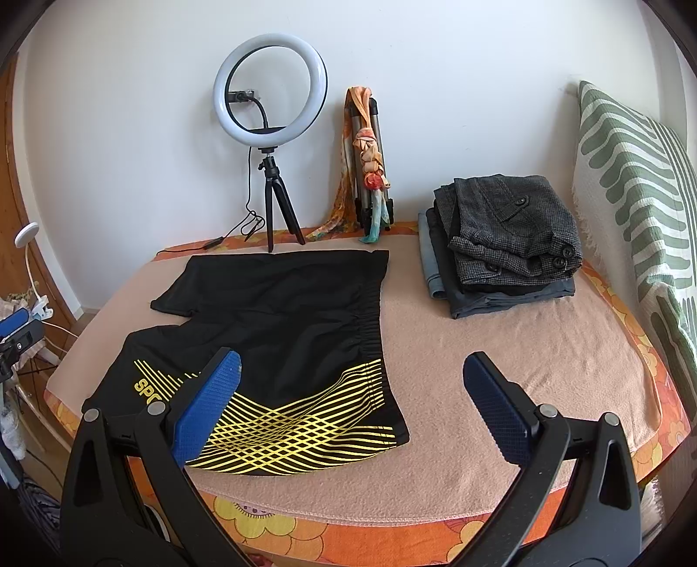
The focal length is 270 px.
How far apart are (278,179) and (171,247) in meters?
0.512

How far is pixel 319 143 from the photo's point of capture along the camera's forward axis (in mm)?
583

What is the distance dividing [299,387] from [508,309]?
12.62 inches

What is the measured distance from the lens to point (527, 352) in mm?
292

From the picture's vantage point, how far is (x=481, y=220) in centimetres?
39.6

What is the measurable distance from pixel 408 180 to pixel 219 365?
61.5 centimetres

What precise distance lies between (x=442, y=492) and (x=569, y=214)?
380mm

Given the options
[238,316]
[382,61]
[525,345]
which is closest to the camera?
[525,345]

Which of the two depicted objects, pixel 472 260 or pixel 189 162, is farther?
pixel 189 162

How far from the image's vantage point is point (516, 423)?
62 mm

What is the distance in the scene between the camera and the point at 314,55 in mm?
387

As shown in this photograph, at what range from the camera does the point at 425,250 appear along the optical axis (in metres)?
0.490

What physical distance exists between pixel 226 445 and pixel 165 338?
239 millimetres

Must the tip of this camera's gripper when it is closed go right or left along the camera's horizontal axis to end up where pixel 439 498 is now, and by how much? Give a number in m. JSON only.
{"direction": "right", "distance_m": 0.081}

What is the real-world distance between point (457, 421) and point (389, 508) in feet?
0.378

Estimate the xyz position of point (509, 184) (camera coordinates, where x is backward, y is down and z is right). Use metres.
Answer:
(-0.393, -0.161, 0.280)

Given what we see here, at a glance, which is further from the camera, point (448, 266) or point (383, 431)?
point (448, 266)

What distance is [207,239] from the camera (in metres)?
0.749

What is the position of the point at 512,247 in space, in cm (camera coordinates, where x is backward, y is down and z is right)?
(-32.3, -4.1, 22.5)

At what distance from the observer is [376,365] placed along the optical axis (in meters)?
0.305

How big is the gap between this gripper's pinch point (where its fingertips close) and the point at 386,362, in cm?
21.0

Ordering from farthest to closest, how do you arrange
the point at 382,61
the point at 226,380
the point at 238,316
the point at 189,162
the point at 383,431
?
the point at 189,162
the point at 382,61
the point at 238,316
the point at 383,431
the point at 226,380

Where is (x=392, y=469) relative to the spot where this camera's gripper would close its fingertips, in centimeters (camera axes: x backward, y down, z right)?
(-8.1, 14.8, 4.0)

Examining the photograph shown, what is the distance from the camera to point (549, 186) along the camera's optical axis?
33.8cm

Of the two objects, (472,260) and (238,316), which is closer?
(472,260)

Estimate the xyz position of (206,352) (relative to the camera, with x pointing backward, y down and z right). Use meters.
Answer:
(-0.345, 0.109, -0.206)

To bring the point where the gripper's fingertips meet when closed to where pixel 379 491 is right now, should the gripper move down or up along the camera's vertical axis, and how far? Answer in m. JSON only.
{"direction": "down", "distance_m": 0.162}
